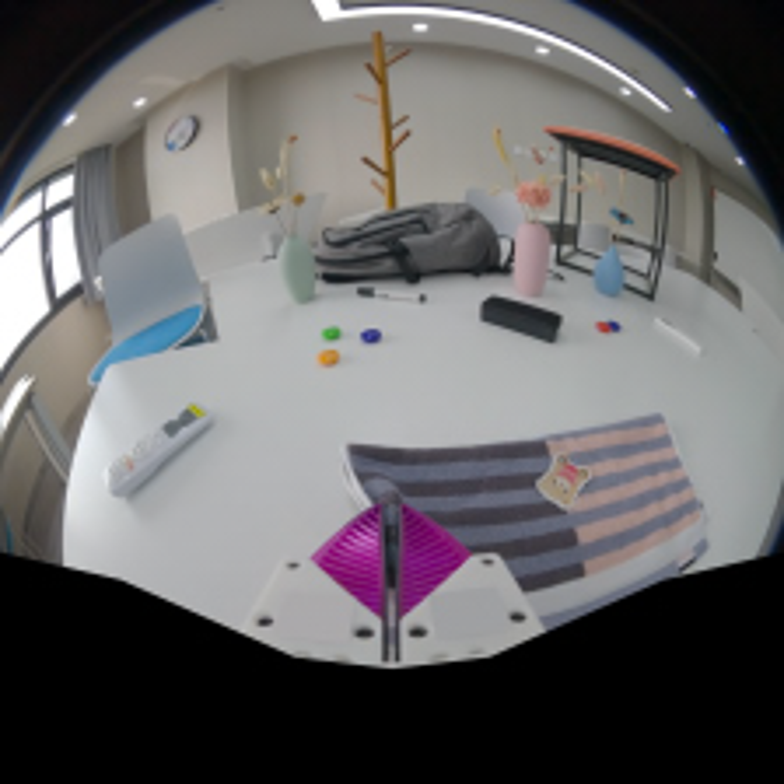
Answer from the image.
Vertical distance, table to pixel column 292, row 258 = 3.9 inches.
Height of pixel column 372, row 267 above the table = 1.6 inches.
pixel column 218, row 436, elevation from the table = 0.0 inches.
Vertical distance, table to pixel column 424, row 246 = 3.2 inches.
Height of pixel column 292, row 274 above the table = 2.7 inches.
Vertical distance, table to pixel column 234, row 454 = 0.0 inches.
